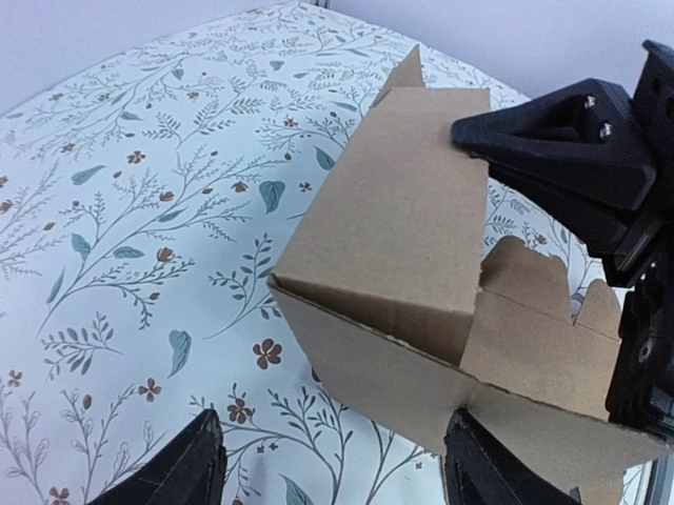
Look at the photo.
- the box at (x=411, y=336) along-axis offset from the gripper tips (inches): 0.6
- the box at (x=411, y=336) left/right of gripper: right
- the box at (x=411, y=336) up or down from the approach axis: up
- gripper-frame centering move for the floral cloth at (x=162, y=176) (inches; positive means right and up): -5.3, 1.2
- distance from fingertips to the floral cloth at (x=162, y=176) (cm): 23.7
